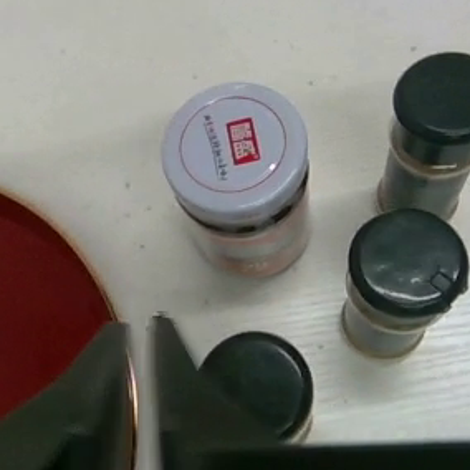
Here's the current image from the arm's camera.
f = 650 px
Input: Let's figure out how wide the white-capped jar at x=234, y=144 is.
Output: 5.8 centimetres.
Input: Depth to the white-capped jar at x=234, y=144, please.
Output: 27.2 centimetres.
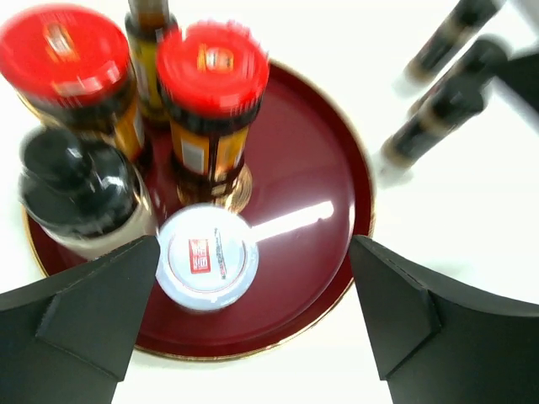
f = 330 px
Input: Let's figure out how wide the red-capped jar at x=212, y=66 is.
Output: 5.6 centimetres.
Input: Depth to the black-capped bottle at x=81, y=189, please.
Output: 16.4 centimetres.
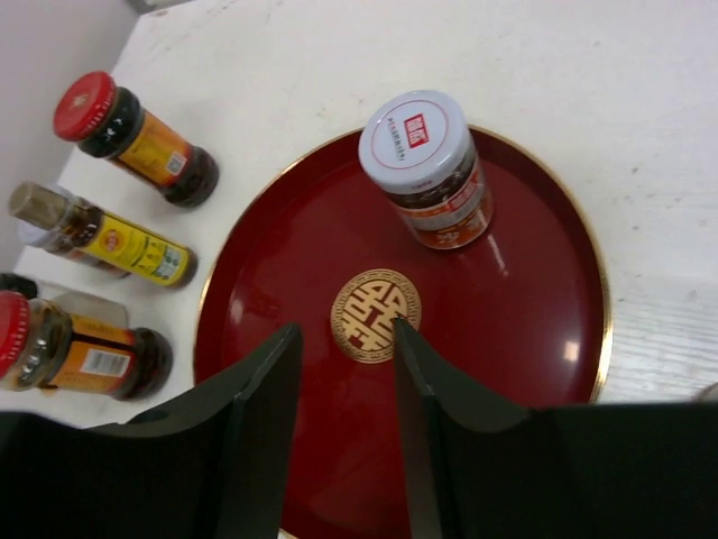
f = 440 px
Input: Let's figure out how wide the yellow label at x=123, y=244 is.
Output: 3.7 centimetres.
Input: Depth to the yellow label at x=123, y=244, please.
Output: 36.0 centimetres.
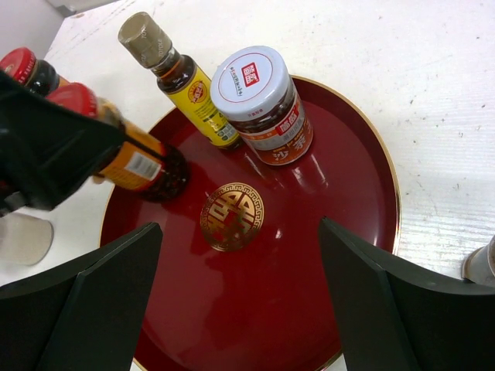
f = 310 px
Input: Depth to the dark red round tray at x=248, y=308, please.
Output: 26.3 centimetres.
